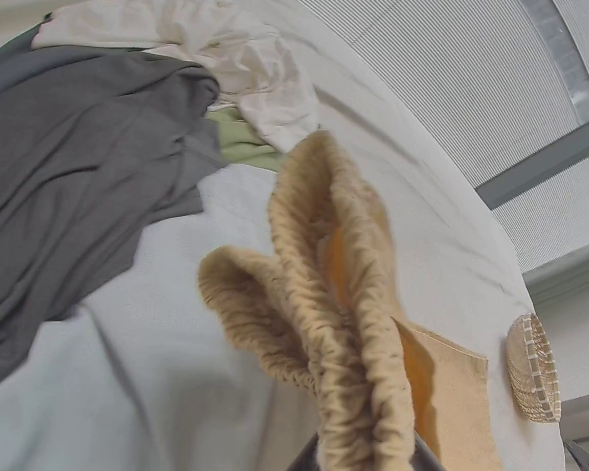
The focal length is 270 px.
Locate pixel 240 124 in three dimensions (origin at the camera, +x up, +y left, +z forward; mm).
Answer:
(110, 56, 265)

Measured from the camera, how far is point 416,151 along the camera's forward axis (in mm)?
659

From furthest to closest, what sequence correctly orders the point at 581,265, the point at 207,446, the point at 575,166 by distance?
the point at 581,265, the point at 575,166, the point at 207,446

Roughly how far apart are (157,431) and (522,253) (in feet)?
6.38

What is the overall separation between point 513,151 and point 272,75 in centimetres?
140.2

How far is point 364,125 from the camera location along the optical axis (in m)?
0.51

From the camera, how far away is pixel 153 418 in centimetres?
11.1

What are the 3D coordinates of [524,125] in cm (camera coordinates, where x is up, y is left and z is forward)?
(60.2, -107.2, 96.1)

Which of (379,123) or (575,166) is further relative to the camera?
(575,166)

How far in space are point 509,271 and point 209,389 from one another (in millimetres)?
1146

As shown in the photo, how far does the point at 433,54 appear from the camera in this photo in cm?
91.7

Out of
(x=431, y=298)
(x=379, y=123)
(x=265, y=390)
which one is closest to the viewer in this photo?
(x=265, y=390)

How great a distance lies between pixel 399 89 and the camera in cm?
105.5

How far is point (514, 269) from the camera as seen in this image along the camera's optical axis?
0.96 metres

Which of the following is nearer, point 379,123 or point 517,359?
point 517,359

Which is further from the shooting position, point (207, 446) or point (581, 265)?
point (581, 265)

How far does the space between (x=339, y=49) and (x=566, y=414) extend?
2.80 meters

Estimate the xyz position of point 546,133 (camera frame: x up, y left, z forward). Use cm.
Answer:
(59.2, -121.3, 93.5)

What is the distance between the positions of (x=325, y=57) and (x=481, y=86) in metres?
0.84

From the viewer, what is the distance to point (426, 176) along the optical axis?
0.61 metres

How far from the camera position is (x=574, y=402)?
91.1cm

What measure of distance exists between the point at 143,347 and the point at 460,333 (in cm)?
43.2

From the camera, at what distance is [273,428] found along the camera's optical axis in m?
0.16
